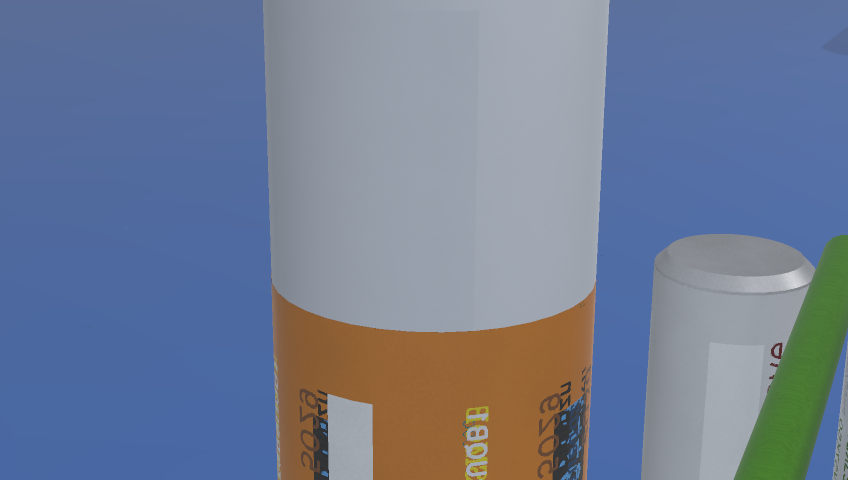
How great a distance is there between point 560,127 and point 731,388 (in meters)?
0.153

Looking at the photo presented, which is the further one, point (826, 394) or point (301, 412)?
point (301, 412)

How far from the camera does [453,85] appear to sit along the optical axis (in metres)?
0.303

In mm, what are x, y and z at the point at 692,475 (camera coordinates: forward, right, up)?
(446, 90, -79)

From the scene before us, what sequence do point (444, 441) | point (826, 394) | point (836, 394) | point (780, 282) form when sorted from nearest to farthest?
point (826, 394)
point (444, 441)
point (780, 282)
point (836, 394)

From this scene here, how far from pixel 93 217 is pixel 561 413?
65.5 centimetres

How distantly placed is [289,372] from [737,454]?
0.170 metres

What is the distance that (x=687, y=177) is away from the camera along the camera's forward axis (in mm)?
1051

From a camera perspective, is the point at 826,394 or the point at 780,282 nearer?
the point at 826,394

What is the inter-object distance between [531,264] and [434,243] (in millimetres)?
26

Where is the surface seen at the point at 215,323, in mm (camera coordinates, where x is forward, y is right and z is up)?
(747, -117, -47)

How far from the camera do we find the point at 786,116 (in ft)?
4.143

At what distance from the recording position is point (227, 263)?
2.776 feet

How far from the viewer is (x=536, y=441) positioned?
340 mm

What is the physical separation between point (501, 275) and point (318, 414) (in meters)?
0.062

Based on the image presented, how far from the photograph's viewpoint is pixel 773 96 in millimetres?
1351

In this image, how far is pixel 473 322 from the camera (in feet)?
1.055

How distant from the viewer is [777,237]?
90.4cm

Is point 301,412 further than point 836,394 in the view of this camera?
No

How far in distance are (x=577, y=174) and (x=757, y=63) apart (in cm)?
126.2

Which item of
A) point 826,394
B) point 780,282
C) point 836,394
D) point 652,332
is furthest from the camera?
point 836,394

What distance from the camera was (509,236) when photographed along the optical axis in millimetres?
318

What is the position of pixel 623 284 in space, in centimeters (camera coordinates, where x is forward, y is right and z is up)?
(81.3, 12.2, -2.7)
